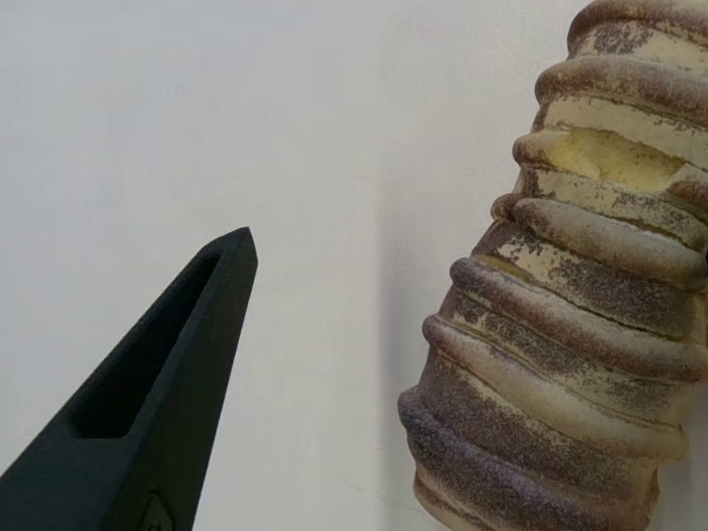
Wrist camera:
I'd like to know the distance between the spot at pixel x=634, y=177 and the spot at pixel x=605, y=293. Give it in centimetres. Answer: 2.6 centimetres
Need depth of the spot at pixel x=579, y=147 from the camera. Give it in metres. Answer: 0.127 metres
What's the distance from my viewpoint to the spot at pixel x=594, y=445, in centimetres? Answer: 12.3 centimetres
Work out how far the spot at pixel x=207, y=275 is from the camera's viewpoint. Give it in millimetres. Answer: 109 millimetres
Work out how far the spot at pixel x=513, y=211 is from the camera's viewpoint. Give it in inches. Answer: 5.3 inches
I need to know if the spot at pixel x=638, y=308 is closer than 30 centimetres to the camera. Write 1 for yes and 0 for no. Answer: 1
